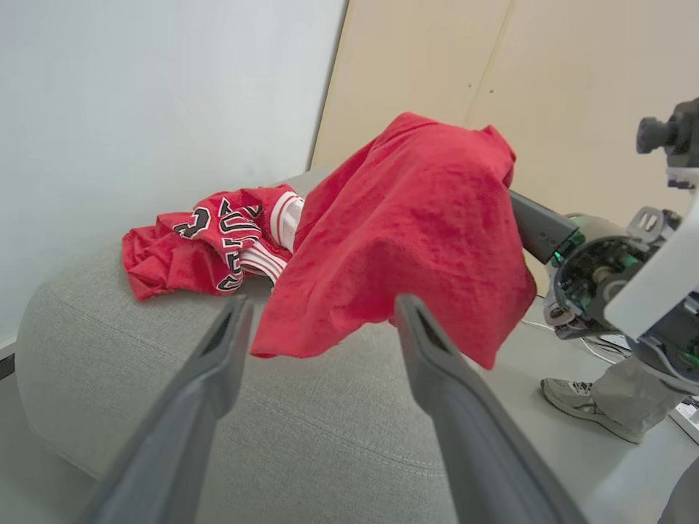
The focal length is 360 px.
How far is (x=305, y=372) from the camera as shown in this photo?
35.2 centimetres

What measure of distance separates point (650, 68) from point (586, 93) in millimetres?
179

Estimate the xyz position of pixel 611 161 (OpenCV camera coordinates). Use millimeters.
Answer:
(875, -337, 1266)

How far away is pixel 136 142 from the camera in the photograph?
0.673m

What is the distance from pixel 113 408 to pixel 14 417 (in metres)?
0.355

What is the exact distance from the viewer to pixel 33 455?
18.63 inches

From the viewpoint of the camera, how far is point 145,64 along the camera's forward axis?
62.2cm

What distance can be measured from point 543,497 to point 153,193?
88.5 centimetres

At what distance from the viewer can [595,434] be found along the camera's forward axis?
0.880 m

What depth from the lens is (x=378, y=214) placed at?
0.173 metres

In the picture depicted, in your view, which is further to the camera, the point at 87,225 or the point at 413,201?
the point at 87,225

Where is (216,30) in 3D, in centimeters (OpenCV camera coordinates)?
(-30.4, -53.1, 77.0)

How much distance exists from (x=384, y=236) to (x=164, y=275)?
0.971ft

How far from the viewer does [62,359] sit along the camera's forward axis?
0.345 metres

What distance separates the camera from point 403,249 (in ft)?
0.542

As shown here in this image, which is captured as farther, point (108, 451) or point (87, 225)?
point (87, 225)

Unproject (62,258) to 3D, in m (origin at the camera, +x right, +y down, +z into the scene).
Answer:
(-0.529, -0.005, 0.603)

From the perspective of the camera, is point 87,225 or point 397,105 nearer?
point 87,225

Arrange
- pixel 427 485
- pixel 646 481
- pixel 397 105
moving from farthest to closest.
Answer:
pixel 397 105 > pixel 646 481 > pixel 427 485

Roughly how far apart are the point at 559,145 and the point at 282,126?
97.9 cm

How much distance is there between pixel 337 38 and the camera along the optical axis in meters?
1.426

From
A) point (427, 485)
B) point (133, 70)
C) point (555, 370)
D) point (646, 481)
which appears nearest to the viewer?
point (427, 485)

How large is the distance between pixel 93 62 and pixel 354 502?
2.328ft
